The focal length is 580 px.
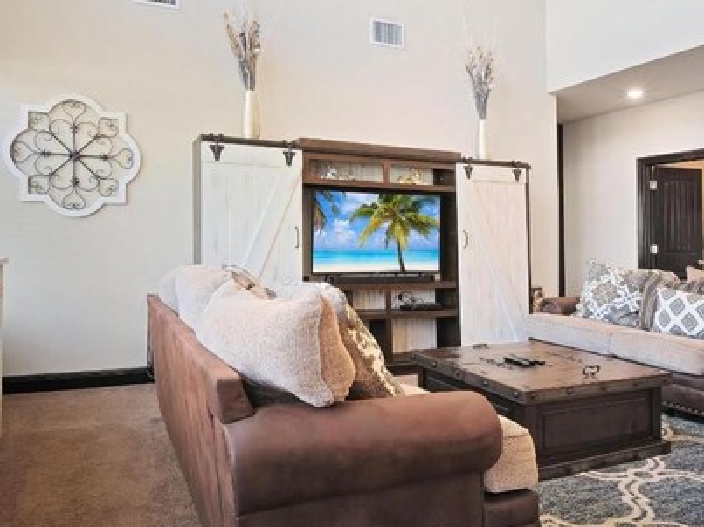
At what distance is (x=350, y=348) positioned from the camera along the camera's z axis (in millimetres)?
1786

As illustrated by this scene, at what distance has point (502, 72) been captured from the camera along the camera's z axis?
6290 mm

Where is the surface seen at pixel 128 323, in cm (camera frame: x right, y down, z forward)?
(-181, 49, 469)

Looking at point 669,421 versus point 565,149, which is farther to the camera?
point 565,149

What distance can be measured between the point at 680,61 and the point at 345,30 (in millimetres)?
3086

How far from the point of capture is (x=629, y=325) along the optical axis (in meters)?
4.33

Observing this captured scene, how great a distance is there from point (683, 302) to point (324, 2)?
394 centimetres

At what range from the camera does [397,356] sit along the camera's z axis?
17.6ft

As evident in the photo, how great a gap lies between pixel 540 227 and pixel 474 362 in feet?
11.8

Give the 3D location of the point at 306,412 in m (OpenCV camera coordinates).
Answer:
(-0.12, 0.39, 1.52)

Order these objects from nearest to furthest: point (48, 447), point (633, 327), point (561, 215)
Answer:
1. point (48, 447)
2. point (633, 327)
3. point (561, 215)

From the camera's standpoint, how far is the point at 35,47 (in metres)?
4.41

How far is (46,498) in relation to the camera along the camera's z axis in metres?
2.50

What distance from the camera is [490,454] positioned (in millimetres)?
1690

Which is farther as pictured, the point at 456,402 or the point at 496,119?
the point at 496,119

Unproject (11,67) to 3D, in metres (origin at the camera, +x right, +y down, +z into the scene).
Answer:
(-2.59, -1.49, 4.34)

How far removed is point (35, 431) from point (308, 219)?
262 cm

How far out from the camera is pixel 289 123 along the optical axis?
530 centimetres

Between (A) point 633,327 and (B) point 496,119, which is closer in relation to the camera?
(A) point 633,327

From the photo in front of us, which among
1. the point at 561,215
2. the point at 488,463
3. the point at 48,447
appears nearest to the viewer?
the point at 488,463

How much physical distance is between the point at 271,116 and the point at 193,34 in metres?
0.94

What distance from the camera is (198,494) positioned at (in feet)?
6.79

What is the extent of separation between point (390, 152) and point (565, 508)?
3.46m
